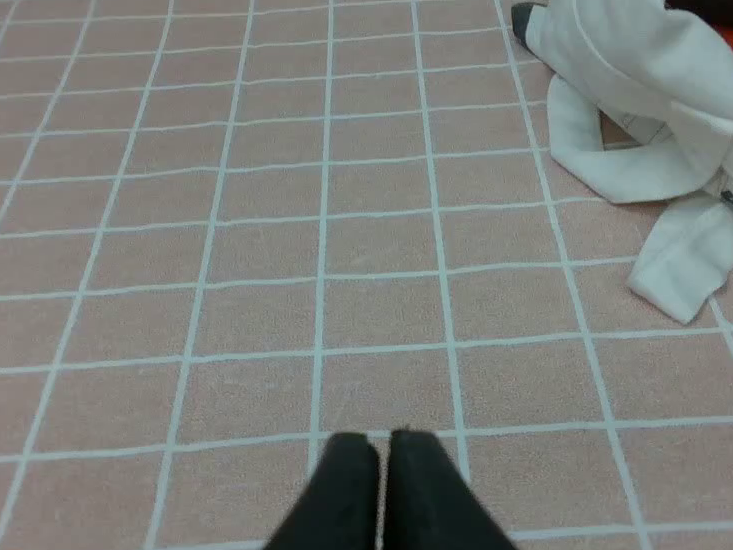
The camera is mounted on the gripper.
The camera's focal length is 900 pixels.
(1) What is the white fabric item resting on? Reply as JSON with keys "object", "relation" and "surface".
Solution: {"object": "white fabric item", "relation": "on", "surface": "checked cloth"}
(2) Measure the point at (311,239) to the spot at (659,93), straight line. Tell me briefly.
Solution: roughly 5.7 in
(3) please estimate depth for the point at (69,279)
Tell me briefly.
Solution: That's 14.2 in.
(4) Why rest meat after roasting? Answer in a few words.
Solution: So it keeps its juices
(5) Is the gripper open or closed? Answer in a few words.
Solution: Closed, or very nearly so
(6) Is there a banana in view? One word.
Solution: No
(7) What's the distance to the point at (34,286) from the camera position? Tell me briefly.
Solution: Around 14.1 in.
